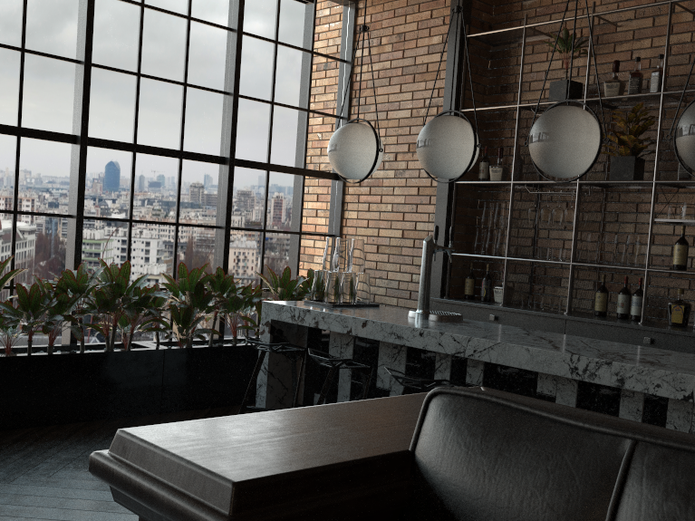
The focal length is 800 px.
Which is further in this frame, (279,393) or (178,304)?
(178,304)

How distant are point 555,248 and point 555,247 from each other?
0.41 meters

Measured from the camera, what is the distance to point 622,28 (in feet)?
18.9

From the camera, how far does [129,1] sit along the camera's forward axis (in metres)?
5.91

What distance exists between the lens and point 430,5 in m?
6.62

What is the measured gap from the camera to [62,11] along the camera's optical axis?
560cm

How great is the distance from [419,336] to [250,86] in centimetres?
344

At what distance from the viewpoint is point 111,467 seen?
60cm

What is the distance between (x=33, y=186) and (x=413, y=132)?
2.98 meters

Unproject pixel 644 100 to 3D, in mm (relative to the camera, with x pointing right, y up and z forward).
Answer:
(2034, 1097, 5473)

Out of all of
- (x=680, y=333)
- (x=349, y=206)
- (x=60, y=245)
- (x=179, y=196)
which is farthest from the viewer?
(x=349, y=206)

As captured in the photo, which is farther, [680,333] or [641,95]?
[641,95]

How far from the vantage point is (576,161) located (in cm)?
367

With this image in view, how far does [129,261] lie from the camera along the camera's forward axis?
18.3ft

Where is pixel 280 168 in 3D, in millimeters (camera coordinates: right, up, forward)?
(-570, 787, 6901)

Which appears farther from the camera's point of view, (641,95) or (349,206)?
(349,206)

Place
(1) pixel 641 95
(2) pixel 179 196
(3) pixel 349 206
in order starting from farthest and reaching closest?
1. (3) pixel 349 206
2. (2) pixel 179 196
3. (1) pixel 641 95

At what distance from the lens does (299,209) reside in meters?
7.09

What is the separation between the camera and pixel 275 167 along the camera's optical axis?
22.5ft

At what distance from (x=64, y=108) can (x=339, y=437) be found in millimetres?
5499

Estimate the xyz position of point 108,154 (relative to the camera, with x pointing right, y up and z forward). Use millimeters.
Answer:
(-1725, 764, 5881)

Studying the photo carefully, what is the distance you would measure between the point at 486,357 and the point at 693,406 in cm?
91

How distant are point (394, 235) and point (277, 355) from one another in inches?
87.9
